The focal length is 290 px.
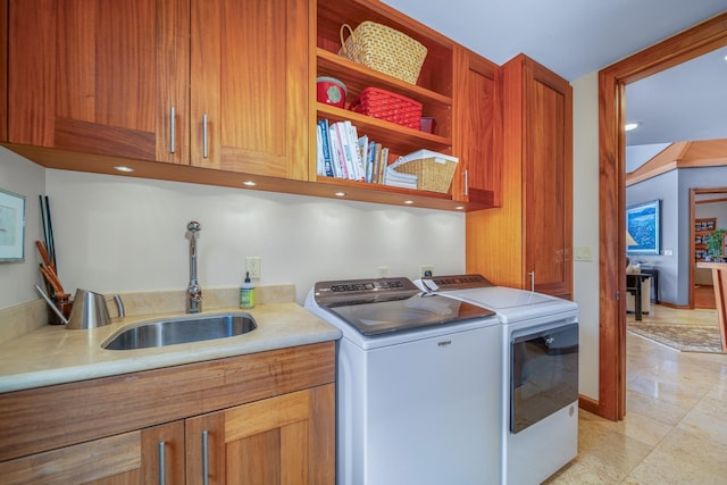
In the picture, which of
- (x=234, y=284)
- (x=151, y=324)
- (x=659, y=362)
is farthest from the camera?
(x=659, y=362)

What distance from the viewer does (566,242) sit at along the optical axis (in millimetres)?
2113

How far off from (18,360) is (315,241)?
45.4 inches

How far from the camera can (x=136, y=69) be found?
3.19 ft

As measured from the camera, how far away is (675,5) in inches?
57.7

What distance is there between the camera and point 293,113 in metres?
1.22

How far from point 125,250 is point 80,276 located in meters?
0.18

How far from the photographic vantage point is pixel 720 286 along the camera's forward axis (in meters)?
3.43

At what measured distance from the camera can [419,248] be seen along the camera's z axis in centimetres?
203

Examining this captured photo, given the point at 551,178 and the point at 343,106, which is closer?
the point at 343,106

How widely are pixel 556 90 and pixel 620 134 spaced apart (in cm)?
53

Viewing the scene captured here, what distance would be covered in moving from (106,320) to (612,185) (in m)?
2.92

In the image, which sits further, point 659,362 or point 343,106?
point 659,362

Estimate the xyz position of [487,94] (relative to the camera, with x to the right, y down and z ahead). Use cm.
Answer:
(82, -98, 189)

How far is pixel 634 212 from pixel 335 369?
27.0 feet

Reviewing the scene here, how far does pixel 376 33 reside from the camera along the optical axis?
1409 mm

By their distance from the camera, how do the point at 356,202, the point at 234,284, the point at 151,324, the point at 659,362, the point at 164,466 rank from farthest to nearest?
the point at 659,362
the point at 356,202
the point at 234,284
the point at 151,324
the point at 164,466

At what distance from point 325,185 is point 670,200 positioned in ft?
24.5

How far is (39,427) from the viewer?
0.68 m

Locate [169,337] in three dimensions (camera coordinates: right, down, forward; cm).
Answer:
(-83, 41, 123)

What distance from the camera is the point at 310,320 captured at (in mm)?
1181

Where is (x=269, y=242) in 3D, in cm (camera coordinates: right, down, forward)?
(-51, 0, 154)

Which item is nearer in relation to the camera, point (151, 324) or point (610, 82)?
point (151, 324)
